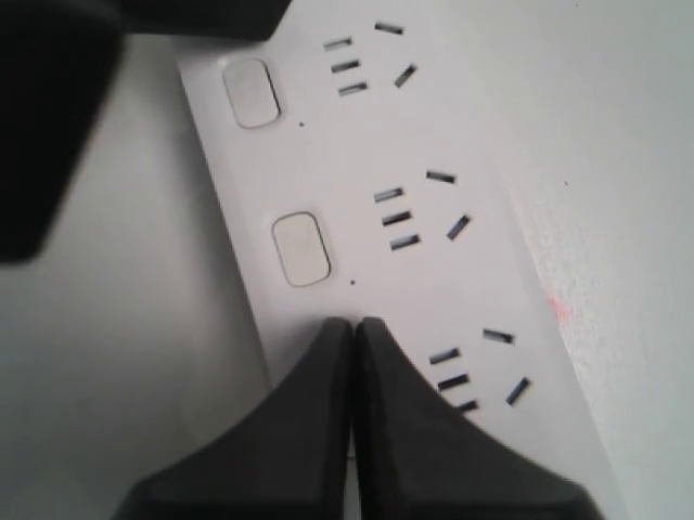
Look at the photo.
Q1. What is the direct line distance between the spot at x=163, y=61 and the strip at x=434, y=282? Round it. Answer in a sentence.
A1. I'd say 4 inches.

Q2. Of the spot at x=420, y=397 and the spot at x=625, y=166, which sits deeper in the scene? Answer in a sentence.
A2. The spot at x=625, y=166 lies farther out.

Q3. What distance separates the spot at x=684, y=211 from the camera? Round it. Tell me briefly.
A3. Estimated at 6 inches.

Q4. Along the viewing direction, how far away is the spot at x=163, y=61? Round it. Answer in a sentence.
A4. The spot at x=163, y=61 sits about 6 inches away.

